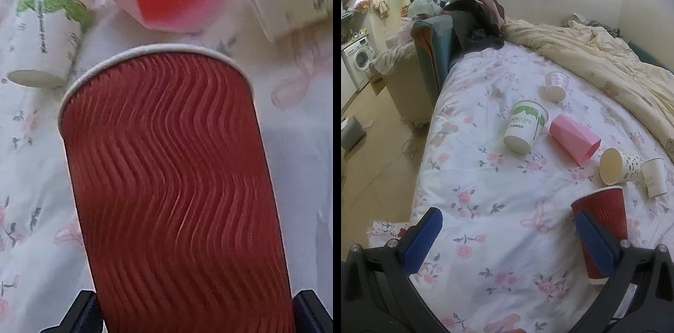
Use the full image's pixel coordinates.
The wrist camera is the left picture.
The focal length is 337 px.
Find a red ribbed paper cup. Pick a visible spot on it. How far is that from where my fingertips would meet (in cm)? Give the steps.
Where the fingertips would meet: at (199, 302), depth ≈ 12.9 cm
Red ribbed paper cup: at (177, 238), depth ≈ 9.2 cm
Ahead = object depth - fingertip depth = 9.2 - 12.9 = -3.7 cm
Right of the fingertips ≈ -0.6 cm
Down from the fingertips ≈ -2.8 cm
Total distance = √(ahead² + right² + down²) = √((-3.7)² + (-0.6)² + (-2.8)²) = 4.7 cm
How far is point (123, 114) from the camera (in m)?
0.098
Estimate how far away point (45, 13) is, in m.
0.204
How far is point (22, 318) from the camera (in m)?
0.208
